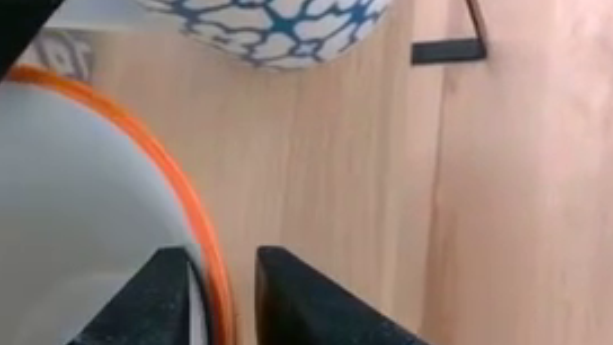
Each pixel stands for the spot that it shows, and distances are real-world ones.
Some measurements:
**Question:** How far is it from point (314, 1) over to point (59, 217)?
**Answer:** ~84 mm.

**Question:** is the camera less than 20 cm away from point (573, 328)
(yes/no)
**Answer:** No.

